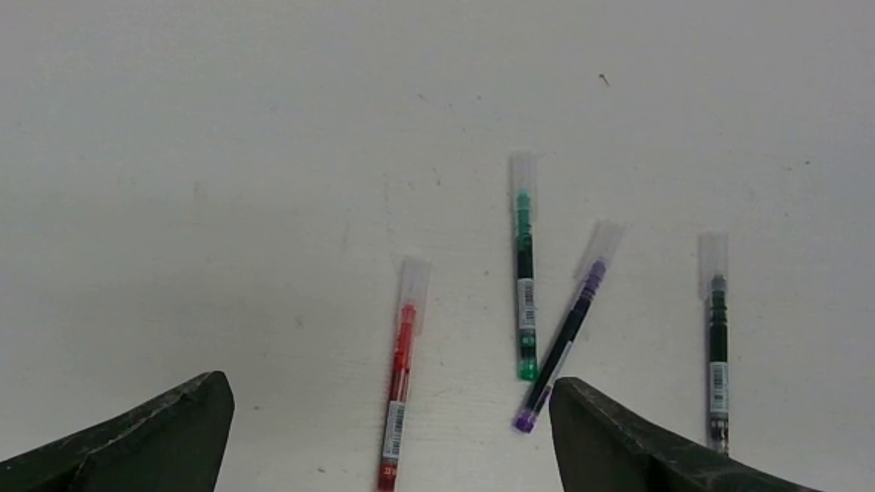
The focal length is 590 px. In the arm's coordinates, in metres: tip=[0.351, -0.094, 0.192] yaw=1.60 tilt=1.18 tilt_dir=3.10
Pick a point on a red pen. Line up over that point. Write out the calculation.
Red pen: at (415, 275)
Where the gripper would land: (349, 447)
Error right in the picture ≈ 0.035 m
Error up in the picture ≈ 0.097 m
Picture right, in the arm's axes = (cos(yaw), sin(yaw)) = (cos(1.60), sin(1.60)) = (-0.029, 1.000)
Picture up, in the arm's axes = (-sin(yaw), cos(yaw)) = (-1.000, -0.029)
Move = error right · picture right + error up · picture up = 0.035 · (-0.029, 1.000) + 0.097 · (-1.000, -0.029) = (-0.098, 0.032) m
New position = tip + move = (0.351, -0.094) + (-0.098, 0.032) = (0.253, -0.062) m
Length of the move = √((-0.098)² + 0.032²) = 0.103 m
Lined up before the move (within 0.02 m)? 0.103 ≥ 0.02, so no
